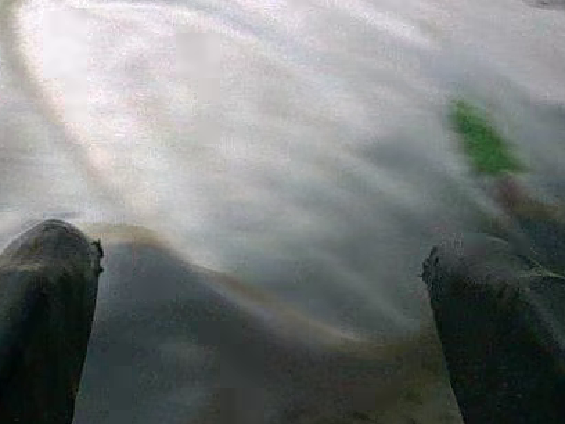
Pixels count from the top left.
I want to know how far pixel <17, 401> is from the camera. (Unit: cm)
6.2 centimeters.
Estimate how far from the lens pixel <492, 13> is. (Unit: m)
0.383 meters.
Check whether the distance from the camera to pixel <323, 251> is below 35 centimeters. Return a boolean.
True
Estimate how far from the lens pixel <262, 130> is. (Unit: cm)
24.1 centimeters.
